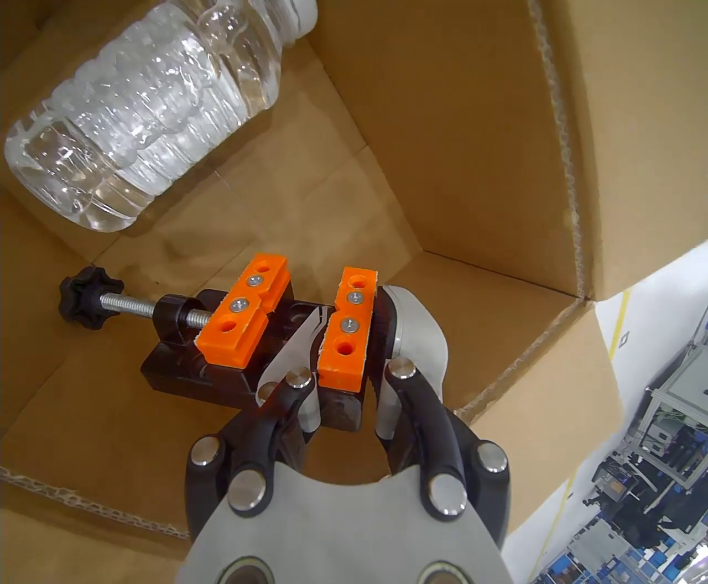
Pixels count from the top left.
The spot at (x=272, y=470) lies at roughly 6.4 cm from the camera.
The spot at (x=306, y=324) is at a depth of 11.0 cm.
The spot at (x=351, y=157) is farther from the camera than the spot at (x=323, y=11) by 7.5 cm.
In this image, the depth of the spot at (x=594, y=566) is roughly 349.8 cm.
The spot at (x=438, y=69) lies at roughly 12.6 cm from the camera.
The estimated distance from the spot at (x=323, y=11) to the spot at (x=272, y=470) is 24.6 cm.
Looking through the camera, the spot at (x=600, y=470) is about 336.8 cm away.
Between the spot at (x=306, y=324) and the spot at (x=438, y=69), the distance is 14.1 cm.
